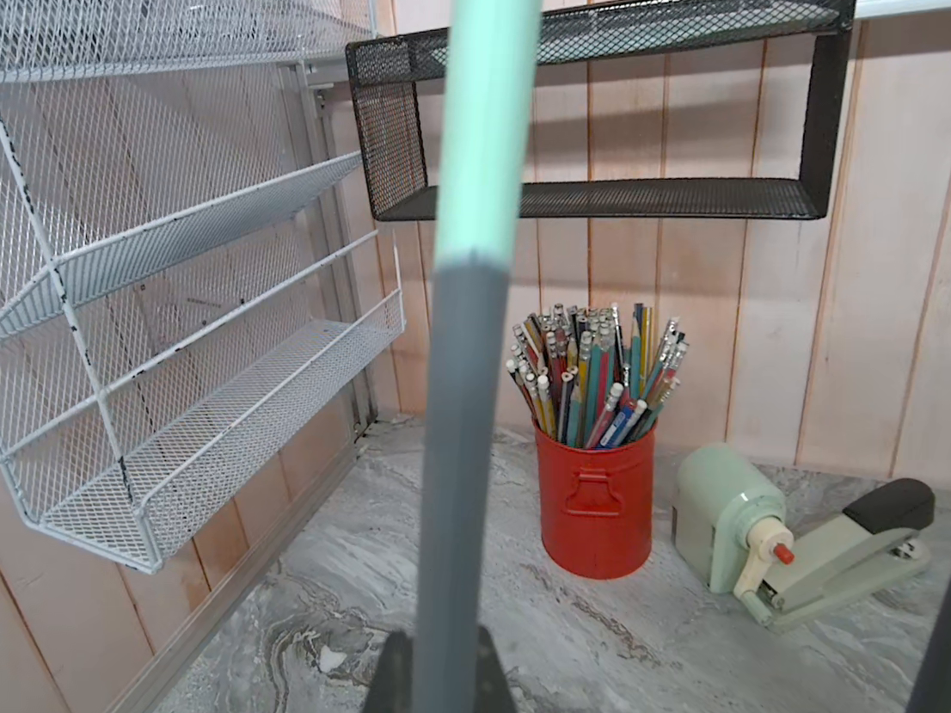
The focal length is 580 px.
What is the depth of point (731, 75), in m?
0.47
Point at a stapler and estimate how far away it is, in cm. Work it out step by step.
Position in the image: (790, 579)
Edges: (672, 524), (923, 569)
Apparent size = √((923 - 672)² + (569 - 524)²) = 255 px
Real size ≈ 17.7 cm
Distance = focal length × real size / apparent size = 580 × 17.7 / 255 = 40.3 cm
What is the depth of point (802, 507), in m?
0.48
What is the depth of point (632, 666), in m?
0.38
